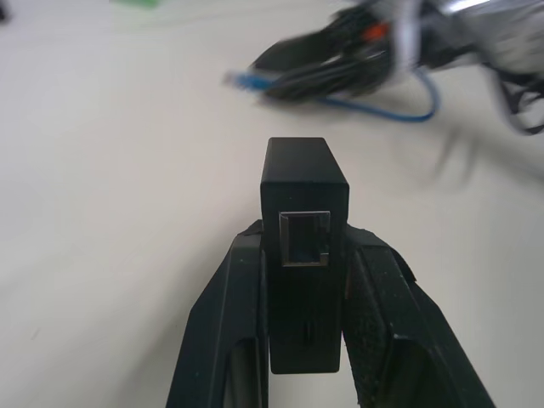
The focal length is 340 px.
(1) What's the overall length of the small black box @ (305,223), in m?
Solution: approximately 0.071 m
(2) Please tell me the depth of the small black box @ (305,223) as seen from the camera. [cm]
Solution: approximately 7.8 cm
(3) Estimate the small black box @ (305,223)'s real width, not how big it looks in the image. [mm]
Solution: approximately 18 mm
